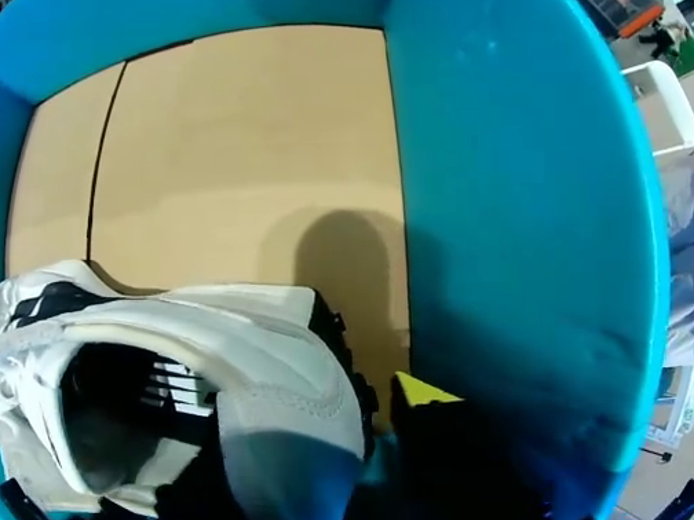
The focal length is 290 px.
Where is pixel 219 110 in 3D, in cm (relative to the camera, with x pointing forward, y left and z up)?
(15.3, 8.1, 9.5)

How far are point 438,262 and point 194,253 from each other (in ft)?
0.424

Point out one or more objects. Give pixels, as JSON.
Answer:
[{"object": "white shoe", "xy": [170, 356]}]

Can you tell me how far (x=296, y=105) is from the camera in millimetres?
159

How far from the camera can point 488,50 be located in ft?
0.223

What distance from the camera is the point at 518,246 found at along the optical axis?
7.1 cm

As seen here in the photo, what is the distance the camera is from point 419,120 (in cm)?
13.2

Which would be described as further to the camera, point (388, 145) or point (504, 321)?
point (388, 145)

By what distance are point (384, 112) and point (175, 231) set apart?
14.7 cm

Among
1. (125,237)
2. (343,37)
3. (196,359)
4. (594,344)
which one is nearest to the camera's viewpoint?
(594,344)

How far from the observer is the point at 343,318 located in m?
0.157

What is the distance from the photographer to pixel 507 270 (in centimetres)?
7.7

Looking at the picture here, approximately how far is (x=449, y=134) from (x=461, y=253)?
4.9cm

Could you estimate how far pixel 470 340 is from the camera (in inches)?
3.87

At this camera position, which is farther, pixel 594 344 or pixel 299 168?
pixel 299 168

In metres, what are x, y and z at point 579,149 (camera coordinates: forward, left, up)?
(0.045, -0.051, 0.025)

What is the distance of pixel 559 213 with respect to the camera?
5.4 centimetres

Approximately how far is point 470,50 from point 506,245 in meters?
0.072
